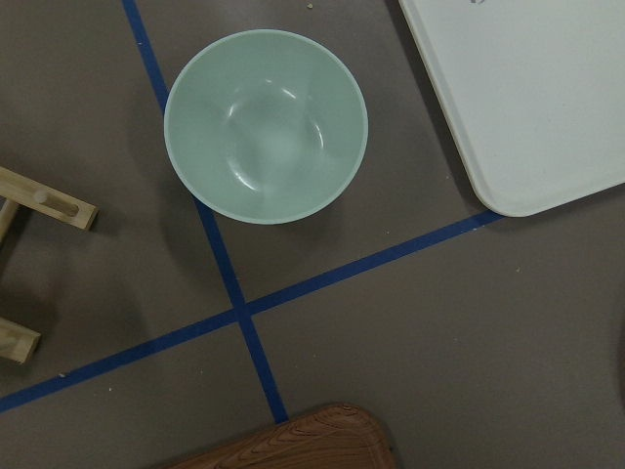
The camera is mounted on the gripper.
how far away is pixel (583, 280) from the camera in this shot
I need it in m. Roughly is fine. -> About 0.35 metres.
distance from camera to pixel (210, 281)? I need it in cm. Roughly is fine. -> About 34 centimetres.
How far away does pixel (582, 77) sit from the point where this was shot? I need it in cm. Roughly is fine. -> About 37 centimetres.
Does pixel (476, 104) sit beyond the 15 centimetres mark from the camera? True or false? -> True.
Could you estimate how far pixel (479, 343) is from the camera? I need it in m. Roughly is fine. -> About 0.34 metres.
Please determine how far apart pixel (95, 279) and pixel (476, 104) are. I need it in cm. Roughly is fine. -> About 33 centimetres.
